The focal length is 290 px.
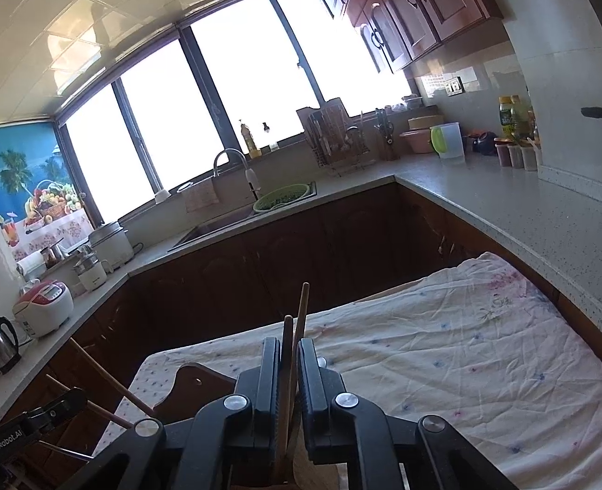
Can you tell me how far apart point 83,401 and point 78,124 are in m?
2.60

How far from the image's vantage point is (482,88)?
0.96 meters

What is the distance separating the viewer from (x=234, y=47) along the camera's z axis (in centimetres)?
160.4

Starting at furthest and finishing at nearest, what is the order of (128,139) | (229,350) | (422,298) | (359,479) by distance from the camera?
(128,139) → (229,350) → (422,298) → (359,479)

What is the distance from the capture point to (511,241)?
407 millimetres

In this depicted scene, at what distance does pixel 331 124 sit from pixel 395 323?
1.26 metres

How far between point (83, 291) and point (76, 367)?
72.4 centimetres

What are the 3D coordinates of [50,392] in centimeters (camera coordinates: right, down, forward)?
(-93.5, 53.0, 65.1)

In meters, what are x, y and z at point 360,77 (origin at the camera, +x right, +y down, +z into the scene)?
(0.407, -1.121, 1.650)

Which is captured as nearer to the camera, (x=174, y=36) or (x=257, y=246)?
(x=257, y=246)

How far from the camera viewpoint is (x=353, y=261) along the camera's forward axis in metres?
1.30

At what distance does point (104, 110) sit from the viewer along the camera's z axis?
1.71 m

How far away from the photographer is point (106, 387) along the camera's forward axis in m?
0.94

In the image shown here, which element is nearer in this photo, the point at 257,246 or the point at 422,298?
the point at 422,298

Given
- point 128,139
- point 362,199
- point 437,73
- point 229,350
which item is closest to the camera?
point 229,350

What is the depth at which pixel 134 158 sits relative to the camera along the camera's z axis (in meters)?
1.86

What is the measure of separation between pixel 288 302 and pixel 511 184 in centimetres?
110.1

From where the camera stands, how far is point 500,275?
40.6 cm

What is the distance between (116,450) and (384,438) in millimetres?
68

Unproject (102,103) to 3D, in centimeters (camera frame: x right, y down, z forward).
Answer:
(-155.3, -119.2, 168.9)

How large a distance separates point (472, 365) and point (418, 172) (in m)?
0.92

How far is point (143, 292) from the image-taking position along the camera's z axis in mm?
1398

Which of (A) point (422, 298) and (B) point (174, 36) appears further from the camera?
(B) point (174, 36)
